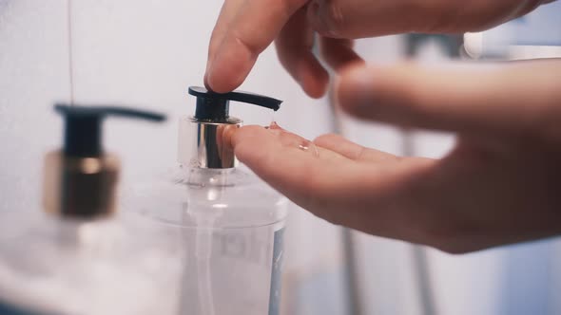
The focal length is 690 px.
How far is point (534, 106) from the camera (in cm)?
22.8
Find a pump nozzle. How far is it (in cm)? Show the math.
Location: (85, 164)
Edges: (67, 216), (104, 107)
Span in the image = √((104 - 67)² + (216 - 107)²) = 115 px
Physical span ≈ 4.7 cm
Depth = focal length · physical span / span in the image = 690 · 4.7 / 115 = 28.2 cm
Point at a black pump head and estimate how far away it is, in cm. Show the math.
Location: (91, 126)
Edges: (65, 135), (164, 115)
Span in the image = √((164 - 65)² + (135 - 115)²) = 101 px
Physical span ≈ 4.1 cm
Depth = focal length · physical span / span in the image = 690 · 4.1 / 101 = 28.0 cm
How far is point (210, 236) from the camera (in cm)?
38.4
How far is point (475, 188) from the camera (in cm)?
25.0
